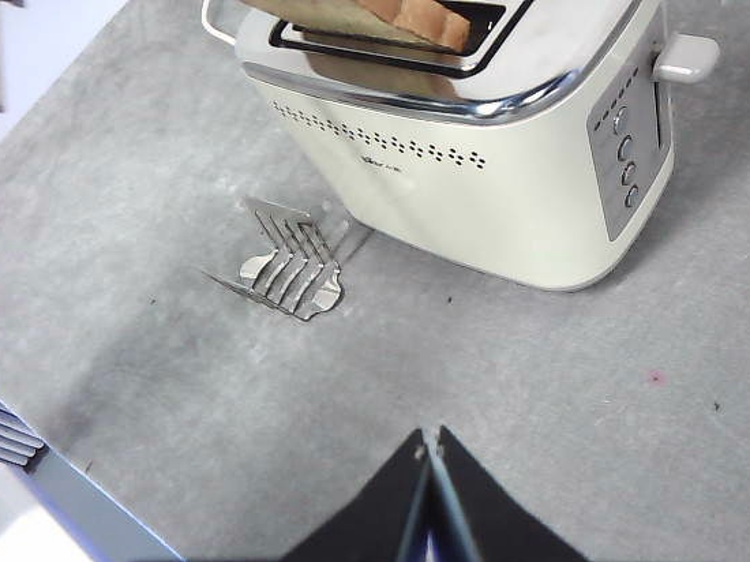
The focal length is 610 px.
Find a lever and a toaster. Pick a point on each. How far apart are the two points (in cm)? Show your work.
Lever: pixel (685, 53), depth ~ 31.7 cm
Toaster: pixel (529, 163), depth ~ 30.9 cm
Gap across the image ~ 9.9 cm
Depth gap = 31.7 - 30.9 = 0.8 cm
Distance = sqrt(gap across the image**2 + depth gap**2) = sqrt(9.9**2 + 0.8**2) = 9.9 cm
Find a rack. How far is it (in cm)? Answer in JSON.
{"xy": [296, 259], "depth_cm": 54.1}
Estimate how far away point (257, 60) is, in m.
0.373
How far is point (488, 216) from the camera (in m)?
0.367
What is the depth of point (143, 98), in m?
0.767
